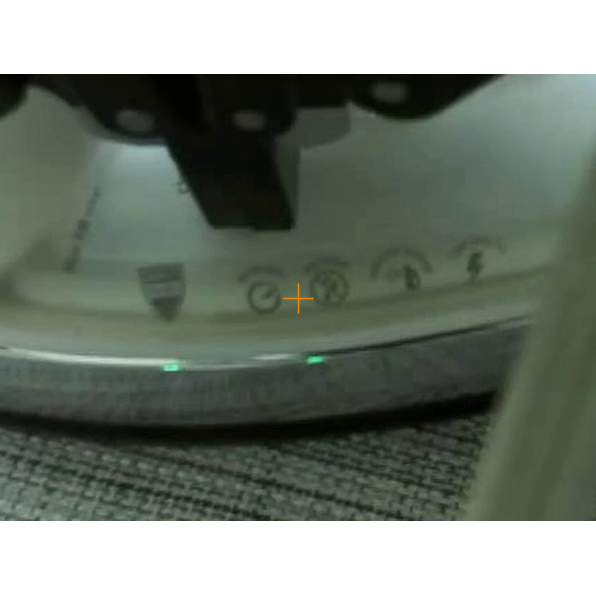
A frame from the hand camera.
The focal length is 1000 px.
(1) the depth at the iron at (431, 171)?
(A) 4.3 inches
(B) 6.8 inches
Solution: (B) 6.8 inches
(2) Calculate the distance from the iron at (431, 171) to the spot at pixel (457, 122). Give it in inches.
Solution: 0.4 inches.
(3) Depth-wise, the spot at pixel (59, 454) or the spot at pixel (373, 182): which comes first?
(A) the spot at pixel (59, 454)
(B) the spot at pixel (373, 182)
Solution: (B) the spot at pixel (373, 182)
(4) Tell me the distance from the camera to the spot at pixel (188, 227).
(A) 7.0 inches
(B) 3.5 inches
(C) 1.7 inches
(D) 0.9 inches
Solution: (A) 7.0 inches
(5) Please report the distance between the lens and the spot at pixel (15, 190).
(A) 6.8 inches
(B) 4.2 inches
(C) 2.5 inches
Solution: (A) 6.8 inches
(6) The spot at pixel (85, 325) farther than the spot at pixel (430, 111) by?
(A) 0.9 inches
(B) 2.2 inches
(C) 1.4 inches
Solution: (B) 2.2 inches
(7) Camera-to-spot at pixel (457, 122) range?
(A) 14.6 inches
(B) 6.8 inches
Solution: (B) 6.8 inches
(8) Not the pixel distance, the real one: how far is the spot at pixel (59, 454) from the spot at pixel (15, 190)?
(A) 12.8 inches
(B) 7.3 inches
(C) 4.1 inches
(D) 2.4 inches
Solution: (D) 2.4 inches
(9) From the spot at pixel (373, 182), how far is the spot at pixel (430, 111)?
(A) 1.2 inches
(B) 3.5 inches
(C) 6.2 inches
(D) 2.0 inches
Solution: (D) 2.0 inches
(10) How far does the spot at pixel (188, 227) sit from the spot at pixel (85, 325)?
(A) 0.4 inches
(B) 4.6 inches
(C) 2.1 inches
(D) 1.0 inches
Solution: (D) 1.0 inches
